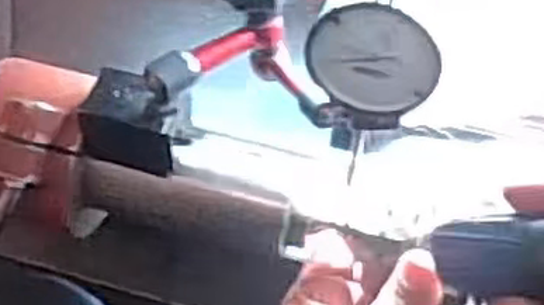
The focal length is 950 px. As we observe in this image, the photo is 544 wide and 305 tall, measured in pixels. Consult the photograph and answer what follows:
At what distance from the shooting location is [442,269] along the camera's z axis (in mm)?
360

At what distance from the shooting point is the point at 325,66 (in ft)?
1.304

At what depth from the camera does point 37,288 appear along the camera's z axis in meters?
0.542

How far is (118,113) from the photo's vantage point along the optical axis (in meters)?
0.436

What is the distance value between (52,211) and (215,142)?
8.6 centimetres

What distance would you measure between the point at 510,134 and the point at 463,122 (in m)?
0.032

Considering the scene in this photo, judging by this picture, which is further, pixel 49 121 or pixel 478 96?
pixel 478 96

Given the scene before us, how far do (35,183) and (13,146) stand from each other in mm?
21

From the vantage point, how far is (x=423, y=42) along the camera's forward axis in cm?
37.6

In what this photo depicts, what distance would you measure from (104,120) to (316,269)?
0.430 feet

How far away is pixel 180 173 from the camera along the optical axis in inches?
18.06

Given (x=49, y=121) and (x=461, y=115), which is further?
(x=461, y=115)

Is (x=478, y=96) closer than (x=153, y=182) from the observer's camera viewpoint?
No

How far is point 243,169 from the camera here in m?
0.460

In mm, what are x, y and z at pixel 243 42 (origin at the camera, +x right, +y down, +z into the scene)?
(-13, -51, 439)

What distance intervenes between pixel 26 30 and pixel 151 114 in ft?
0.860

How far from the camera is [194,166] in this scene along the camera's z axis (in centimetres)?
45.9

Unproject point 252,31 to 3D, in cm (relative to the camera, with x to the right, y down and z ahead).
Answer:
(-0.9, -5.6, 44.0)

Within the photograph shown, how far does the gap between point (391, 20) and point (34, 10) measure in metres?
0.353

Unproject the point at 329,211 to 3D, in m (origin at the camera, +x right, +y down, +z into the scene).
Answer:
(0.027, 0.028, 0.457)

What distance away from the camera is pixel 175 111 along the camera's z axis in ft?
1.423
